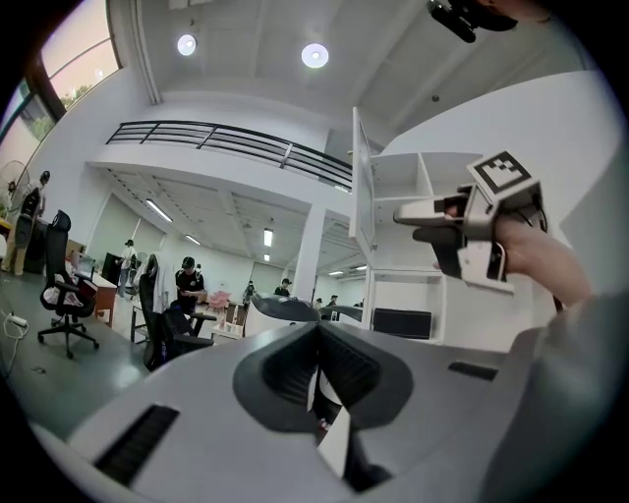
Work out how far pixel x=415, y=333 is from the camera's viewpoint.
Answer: 42.1 centimeters
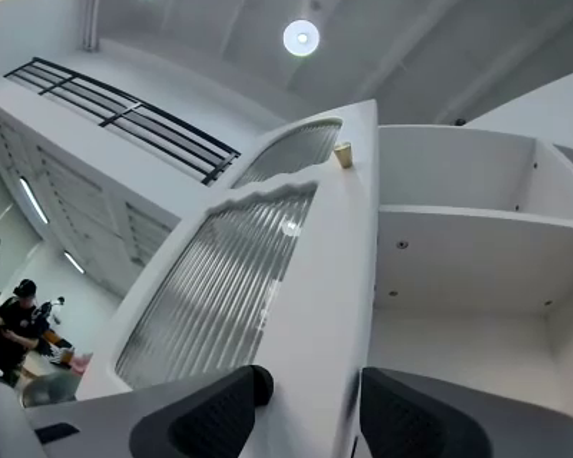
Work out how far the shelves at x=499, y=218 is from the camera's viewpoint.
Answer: 18.8 centimeters
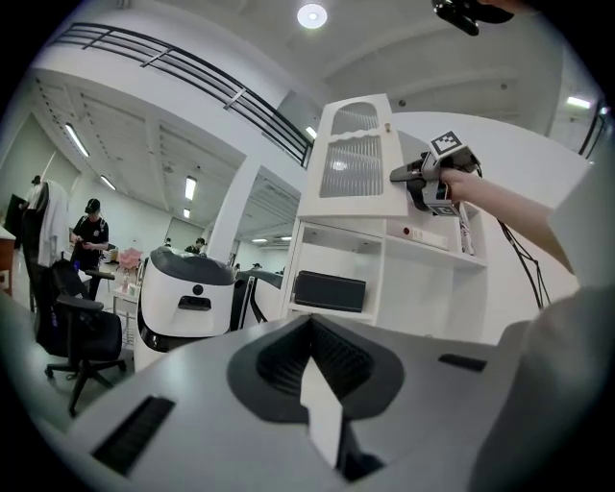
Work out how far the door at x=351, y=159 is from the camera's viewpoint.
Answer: 40.3 centimeters
